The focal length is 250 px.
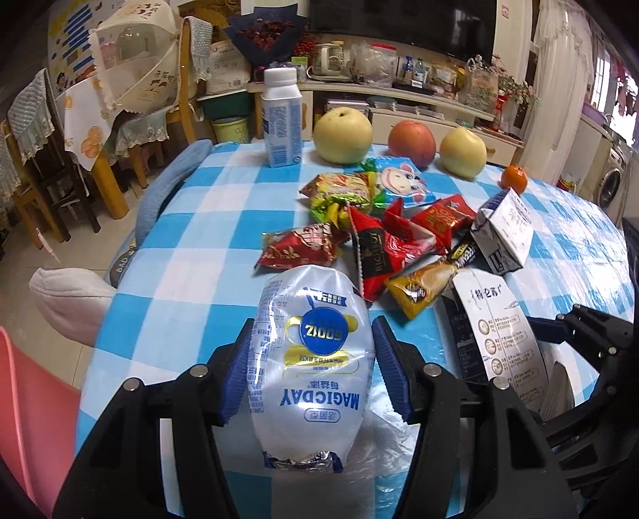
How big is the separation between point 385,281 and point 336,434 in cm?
10.8

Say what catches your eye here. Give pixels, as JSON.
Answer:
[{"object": "clear pouch", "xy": [307, 371]}]

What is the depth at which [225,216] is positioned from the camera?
0.24m

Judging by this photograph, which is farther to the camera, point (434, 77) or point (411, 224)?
point (434, 77)

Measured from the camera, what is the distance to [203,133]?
48.95 inches

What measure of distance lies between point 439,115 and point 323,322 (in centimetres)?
148.8

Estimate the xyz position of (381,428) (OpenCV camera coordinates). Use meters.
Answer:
(0.037, 0.096, 0.113)

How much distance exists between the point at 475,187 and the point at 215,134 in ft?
4.68

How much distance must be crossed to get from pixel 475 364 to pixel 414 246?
9.7 cm

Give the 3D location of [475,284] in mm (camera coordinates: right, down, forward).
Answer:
(113, 16, 147)

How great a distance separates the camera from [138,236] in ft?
0.84

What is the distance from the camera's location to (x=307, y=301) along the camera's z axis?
10.6 centimetres

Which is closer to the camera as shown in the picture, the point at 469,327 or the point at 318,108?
the point at 469,327

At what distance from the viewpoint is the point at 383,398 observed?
12.6 cm

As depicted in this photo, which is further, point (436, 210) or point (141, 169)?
point (141, 169)

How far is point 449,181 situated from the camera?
0.31 m

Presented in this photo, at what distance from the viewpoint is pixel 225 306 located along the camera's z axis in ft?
0.55

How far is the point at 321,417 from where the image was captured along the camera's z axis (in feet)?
0.25
